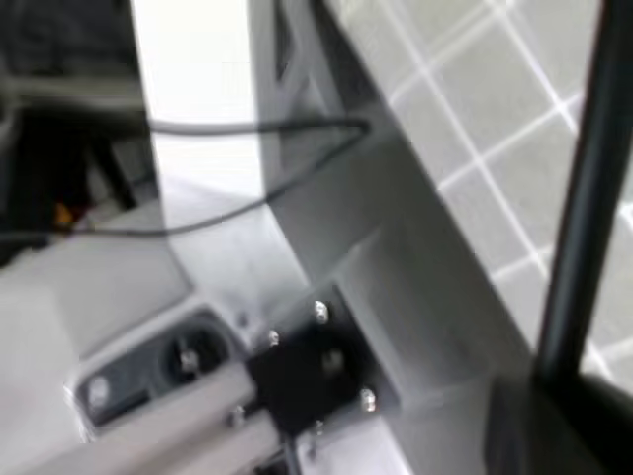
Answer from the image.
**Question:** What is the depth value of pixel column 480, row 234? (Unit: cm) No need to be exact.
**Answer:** It's about 30 centimetres away.

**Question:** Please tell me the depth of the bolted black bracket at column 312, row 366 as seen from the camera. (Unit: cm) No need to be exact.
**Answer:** About 35 centimetres from the camera.

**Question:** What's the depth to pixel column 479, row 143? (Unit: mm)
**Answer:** Roughly 291 millimetres from the viewpoint.

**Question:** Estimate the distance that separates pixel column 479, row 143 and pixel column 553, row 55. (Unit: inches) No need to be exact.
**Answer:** The distance is about 2 inches.

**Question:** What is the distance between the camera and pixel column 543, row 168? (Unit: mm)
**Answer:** It's roughly 274 millimetres from the lens.

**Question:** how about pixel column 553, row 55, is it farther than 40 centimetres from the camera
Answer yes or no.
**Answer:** No

